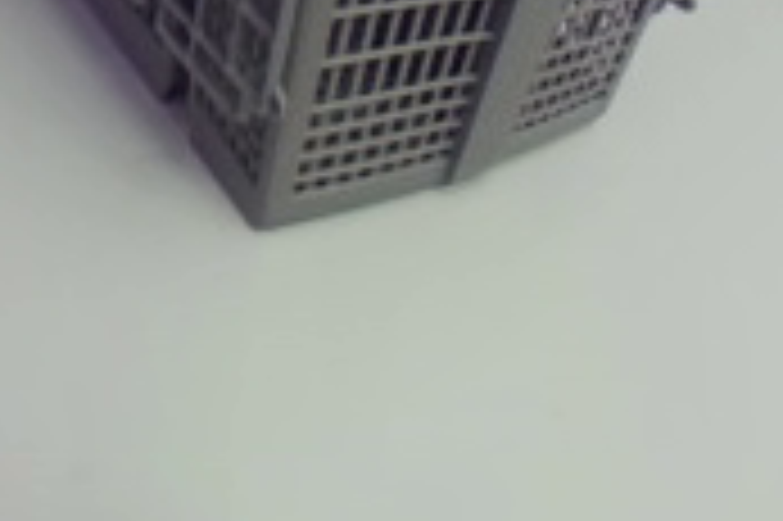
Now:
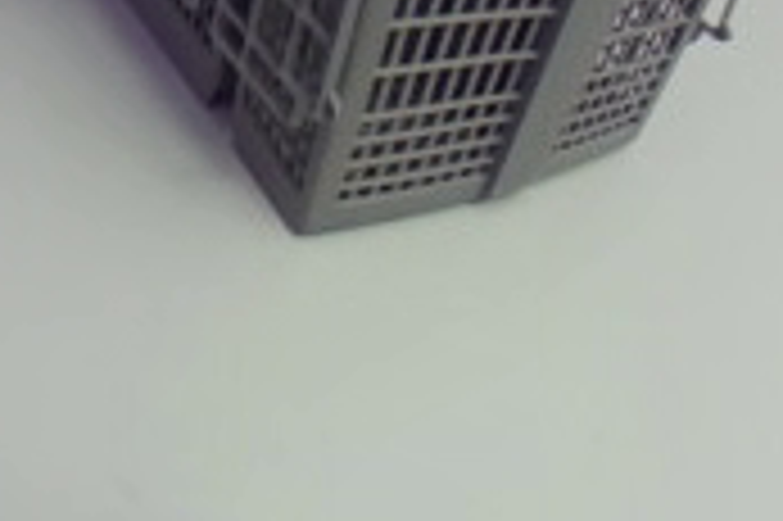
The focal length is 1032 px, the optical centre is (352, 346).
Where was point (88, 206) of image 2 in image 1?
[51, 198]
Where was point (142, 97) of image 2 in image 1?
[105, 87]
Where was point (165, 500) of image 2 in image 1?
[127, 490]
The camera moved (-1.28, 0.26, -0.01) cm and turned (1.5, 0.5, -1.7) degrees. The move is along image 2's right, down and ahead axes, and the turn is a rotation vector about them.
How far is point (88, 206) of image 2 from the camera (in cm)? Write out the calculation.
Match in image 1: (51, 198)
Lens distortion: too large to triangulate
Depth by eye ≈ 29.0 cm
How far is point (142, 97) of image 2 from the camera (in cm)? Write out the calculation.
Match in image 1: (105, 87)
Lens distortion: too large to triangulate
Depth by eye ≈ 32.4 cm
